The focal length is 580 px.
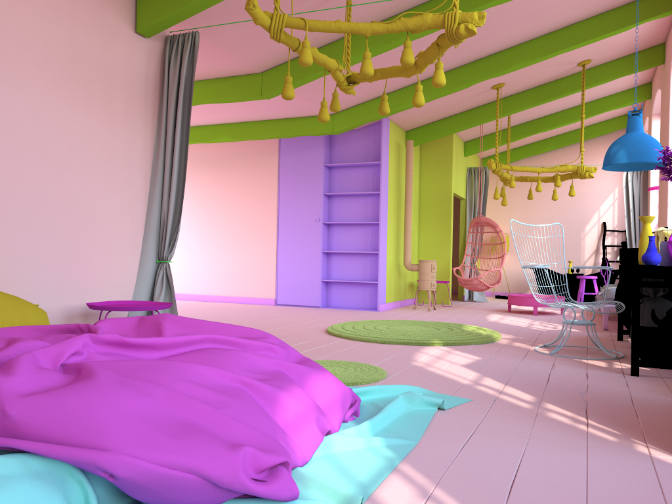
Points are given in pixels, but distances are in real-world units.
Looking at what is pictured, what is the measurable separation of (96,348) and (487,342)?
4.29 metres

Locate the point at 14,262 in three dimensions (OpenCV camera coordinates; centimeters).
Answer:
(-214, 3, 387)

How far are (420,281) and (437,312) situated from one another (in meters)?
0.58

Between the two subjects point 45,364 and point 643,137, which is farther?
point 643,137

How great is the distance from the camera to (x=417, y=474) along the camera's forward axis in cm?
222

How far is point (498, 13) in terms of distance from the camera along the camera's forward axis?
653 cm

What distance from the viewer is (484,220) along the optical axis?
1011cm

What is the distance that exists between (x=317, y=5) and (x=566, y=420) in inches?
171

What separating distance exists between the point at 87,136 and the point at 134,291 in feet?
4.29

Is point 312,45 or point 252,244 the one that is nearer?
point 312,45

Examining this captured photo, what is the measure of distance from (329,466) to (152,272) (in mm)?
3218

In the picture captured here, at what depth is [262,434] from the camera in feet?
6.46

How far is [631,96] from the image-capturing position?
1060cm

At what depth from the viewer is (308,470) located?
2214mm

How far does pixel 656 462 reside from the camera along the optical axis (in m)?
2.41

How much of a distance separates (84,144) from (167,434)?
10.8 feet

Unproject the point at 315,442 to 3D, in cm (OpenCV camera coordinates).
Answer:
(-8, 74, 233)

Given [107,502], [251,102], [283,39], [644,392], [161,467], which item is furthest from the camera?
[251,102]

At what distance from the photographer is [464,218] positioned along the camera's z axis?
12.1 m

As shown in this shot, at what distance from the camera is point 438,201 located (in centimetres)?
1094

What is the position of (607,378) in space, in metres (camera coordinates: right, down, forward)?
(1.93, 0.86, 4.14)

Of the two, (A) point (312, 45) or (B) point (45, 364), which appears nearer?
(B) point (45, 364)

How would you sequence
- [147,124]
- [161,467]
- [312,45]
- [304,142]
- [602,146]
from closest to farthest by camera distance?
[161,467], [147,124], [312,45], [304,142], [602,146]
